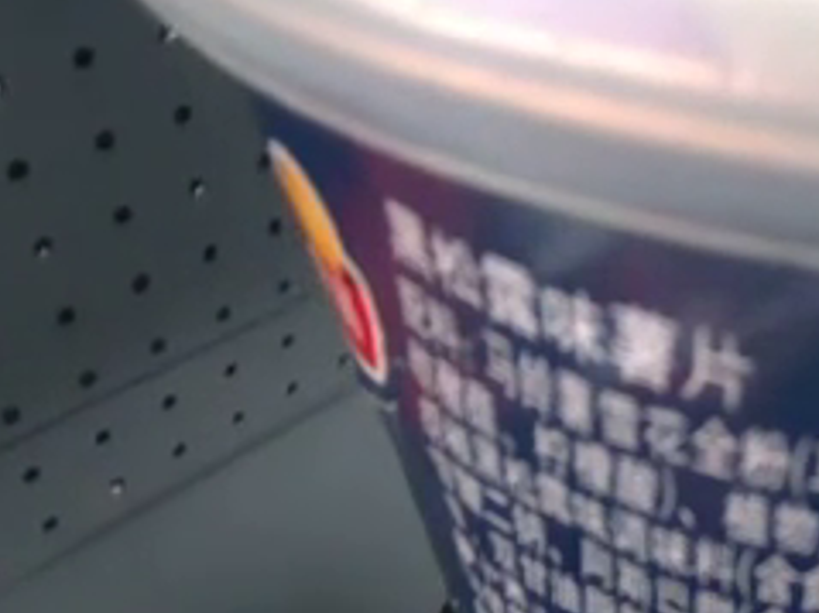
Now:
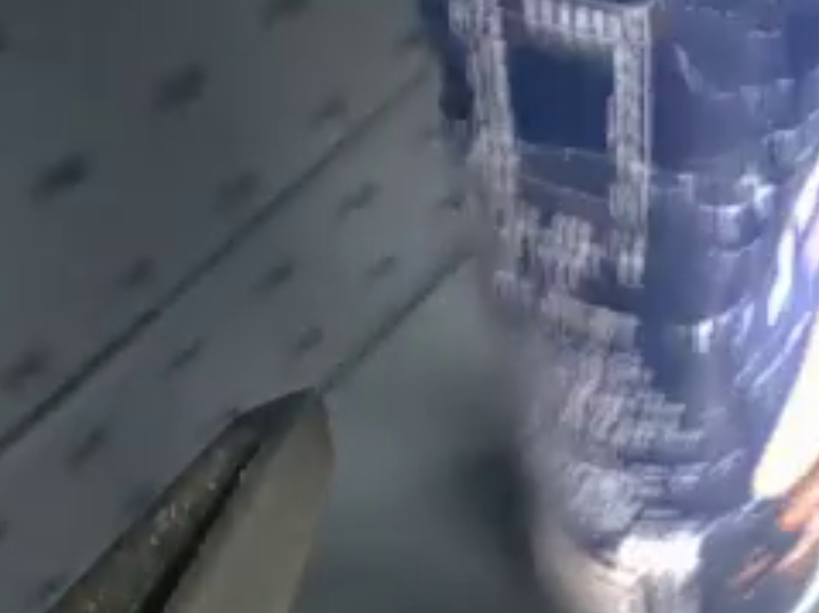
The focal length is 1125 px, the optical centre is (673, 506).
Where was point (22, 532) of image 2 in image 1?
[120, 440]
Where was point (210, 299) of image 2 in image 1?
[254, 341]
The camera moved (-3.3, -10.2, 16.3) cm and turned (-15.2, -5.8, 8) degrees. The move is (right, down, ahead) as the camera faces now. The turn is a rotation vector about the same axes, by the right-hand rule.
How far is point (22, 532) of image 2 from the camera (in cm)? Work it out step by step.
In image 1: (120, 440)
Lens distortion: small
Without the rotation = (120, 440) rotated by (15.2, 5.8, -8) degrees = (211, 211)
Parallax in y = 211 − 532 = -321 px
Pixels from centre = 211 − 506 = -295 px
Depth = (focal length × move down − pixels from centre × move ahead) ÷ parallax = (1125 × (-10.2) − (-295) × 16.3) ÷ (-321) = (-11475 − (-4808.5)) ÷ (-321) = -6666.5 ÷ (-321) = 20.8 cm
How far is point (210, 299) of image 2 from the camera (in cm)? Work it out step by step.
In image 1: (254, 341)
Lens distortion: small
Without the rotation = (254, 341) rotated by (15.2, 5.8, -8) degrees = (315, 85)
Parallax in y = 85 − 299 = -214 px
Pixels from centre = 85 − 506 = -421 px
Depth = (focal length × move down − pixels from centre × move ahead) ÷ parallax = (1125 × (-10.2) − (-421) × 16.3) ÷ (-214) = (-11475 − (-6862.3)) ÷ (-214) = -4612.7 ÷ (-214) = 21.6 cm
